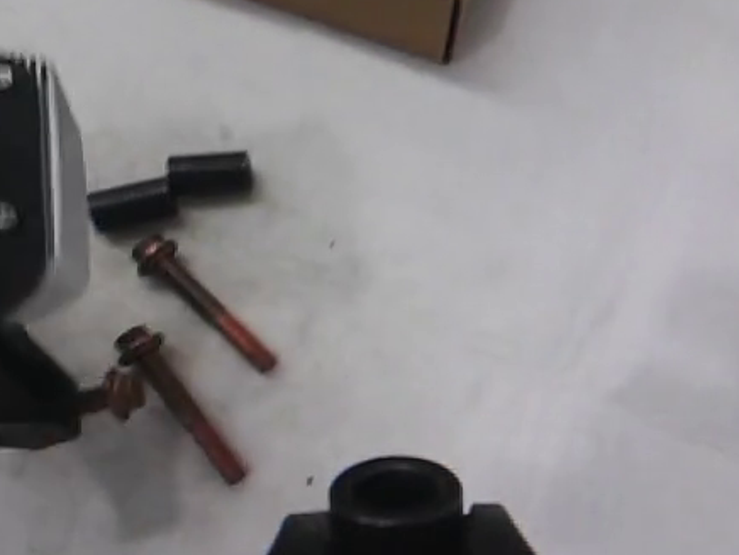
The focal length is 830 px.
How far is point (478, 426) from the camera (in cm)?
30.5
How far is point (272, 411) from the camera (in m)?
0.31
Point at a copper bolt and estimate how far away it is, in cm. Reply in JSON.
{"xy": [156, 258], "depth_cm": 31.5}
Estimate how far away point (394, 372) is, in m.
0.31
